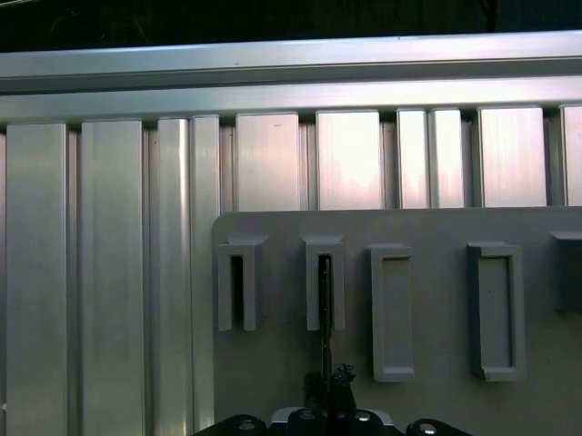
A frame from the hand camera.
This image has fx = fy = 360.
[request] Given 30 centimetres, is the grey tray at (436,400) nearer the camera than that? Return JSON.
[reply] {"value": true}
[request] Are the camera and the spot at (15,158) separated by more than 40 centimetres? Return JSON.
[reply] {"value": false}
[request] What depth does the camera see the spot at (356,64) at? Measure in cm. Round it. Return JSON.
[reply] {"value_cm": 17}
[request] Depth comparison between the spot at (568,101) and the spot at (126,37): which is farther? Return JSON.
[reply] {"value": "spot at (126,37)"}
[request] Tell me how far into the scene the spot at (296,354) sits, measured from the camera. Measure in cm. Round it. Return JSON.
[reply] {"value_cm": 17}
